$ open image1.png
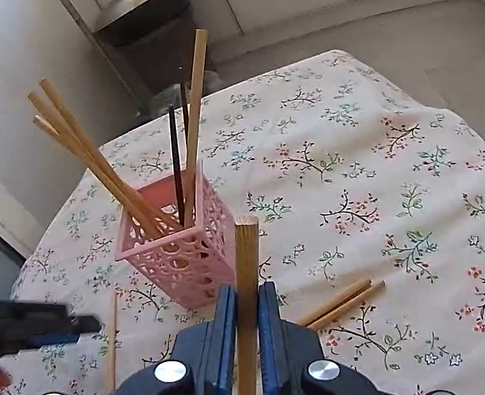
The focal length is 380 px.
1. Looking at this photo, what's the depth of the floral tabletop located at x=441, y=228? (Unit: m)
around 0.294 metres
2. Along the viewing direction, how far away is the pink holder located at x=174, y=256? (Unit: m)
around 0.286 metres
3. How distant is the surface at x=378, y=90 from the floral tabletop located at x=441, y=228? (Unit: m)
around 0.223 metres
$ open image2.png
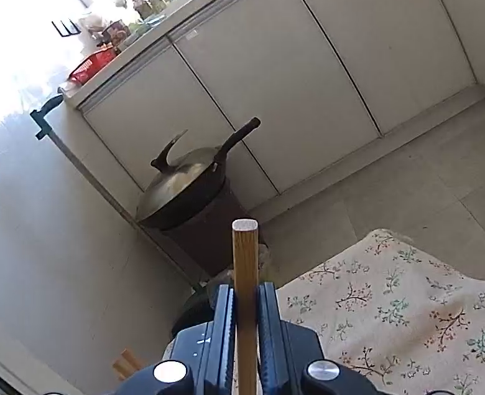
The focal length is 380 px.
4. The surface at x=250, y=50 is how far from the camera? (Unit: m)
around 1.107 metres
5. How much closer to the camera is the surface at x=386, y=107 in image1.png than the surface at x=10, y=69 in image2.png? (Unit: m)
0.553 metres
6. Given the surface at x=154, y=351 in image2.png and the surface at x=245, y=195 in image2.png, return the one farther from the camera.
the surface at x=245, y=195 in image2.png
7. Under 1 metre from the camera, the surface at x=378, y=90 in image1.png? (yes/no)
yes
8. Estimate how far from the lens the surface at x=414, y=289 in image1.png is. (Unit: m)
around 0.271 metres
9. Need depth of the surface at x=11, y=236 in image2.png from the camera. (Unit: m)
around 0.734 metres
